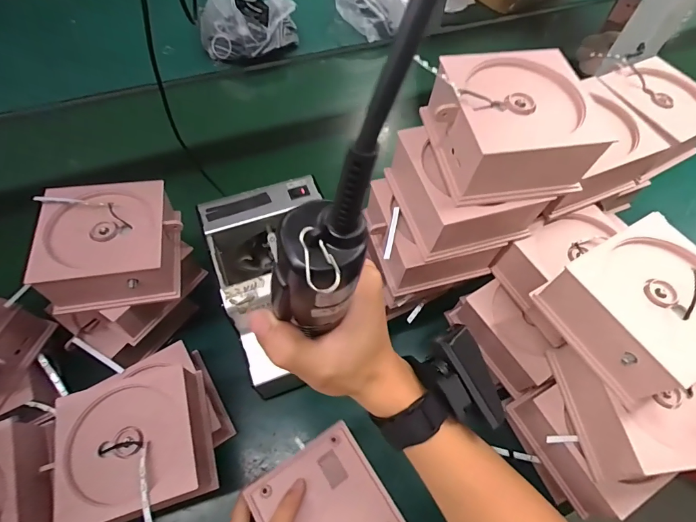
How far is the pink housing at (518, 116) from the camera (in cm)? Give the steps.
Edge pixels: (430, 137), (614, 137)
Actual span ~ 14.7 cm
Span in the image = 614 - 430 = 184 px
Focal length ~ 380 px
Distance from the camera = focal length * actual span / span in the image = 380 * 14.7 / 184 = 30.4 cm
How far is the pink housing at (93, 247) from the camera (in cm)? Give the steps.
Edge pixels: (30, 248), (181, 248)
Actual span ~ 14.8 cm
Span in the image = 181 - 30 = 151 px
Distance from the camera = focal length * actual span / span in the image = 380 * 14.8 / 151 = 37.2 cm
